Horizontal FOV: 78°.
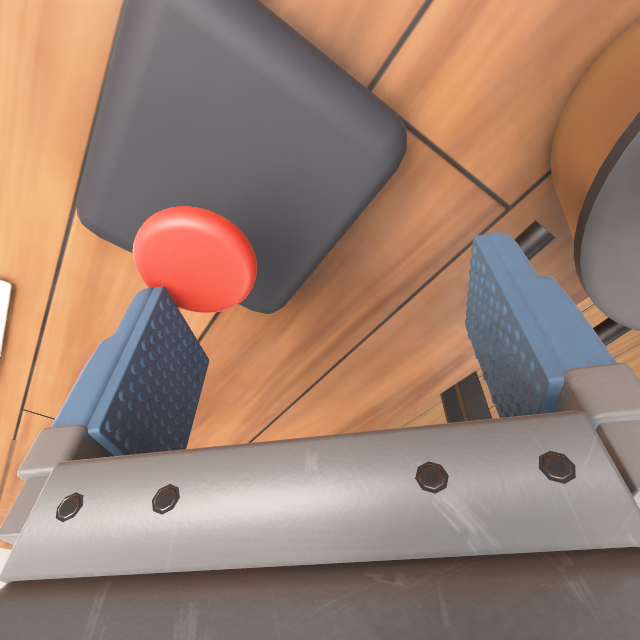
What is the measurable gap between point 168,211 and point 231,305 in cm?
3.5

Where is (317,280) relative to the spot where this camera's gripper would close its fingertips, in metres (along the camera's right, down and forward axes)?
(-0.002, -0.018, 0.096)

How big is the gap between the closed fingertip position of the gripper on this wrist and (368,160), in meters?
0.062

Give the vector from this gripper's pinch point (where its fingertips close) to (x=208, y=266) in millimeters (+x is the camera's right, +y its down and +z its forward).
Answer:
(-35, -12, -12)

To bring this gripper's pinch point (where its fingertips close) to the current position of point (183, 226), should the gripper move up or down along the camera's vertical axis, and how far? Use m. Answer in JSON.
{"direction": "up", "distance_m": 0.022}

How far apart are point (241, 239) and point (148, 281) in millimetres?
34

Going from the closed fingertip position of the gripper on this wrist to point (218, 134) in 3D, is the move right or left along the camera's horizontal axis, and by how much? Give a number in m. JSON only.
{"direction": "left", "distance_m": 0.038}

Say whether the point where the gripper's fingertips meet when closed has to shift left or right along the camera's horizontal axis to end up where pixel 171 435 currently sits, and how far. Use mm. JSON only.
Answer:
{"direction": "left", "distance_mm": 45}

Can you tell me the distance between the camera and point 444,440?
2.47 inches

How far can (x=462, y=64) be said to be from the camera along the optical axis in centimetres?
15.2

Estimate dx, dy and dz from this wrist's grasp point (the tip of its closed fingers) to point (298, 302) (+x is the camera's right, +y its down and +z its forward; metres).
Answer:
(-0.014, -0.006, 0.108)

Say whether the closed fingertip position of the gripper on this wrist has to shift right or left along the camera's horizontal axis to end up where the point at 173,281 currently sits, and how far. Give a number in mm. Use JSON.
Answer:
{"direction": "left", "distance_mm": 47}

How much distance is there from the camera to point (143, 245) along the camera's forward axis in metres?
0.115

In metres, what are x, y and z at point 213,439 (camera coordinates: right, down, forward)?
(-0.096, 0.108, 0.354)

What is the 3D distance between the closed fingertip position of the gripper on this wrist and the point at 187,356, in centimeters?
4.8

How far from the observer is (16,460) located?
39.2 centimetres

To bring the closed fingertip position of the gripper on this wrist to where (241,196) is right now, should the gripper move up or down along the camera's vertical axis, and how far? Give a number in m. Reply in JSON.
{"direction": "up", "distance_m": 0.046}

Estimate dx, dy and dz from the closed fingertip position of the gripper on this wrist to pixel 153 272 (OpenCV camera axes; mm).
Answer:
(-52, -10, -10)

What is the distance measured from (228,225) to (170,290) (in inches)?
1.21

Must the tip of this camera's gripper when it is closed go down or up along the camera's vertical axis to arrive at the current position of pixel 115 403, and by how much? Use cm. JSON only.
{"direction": "down", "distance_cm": 2.5}
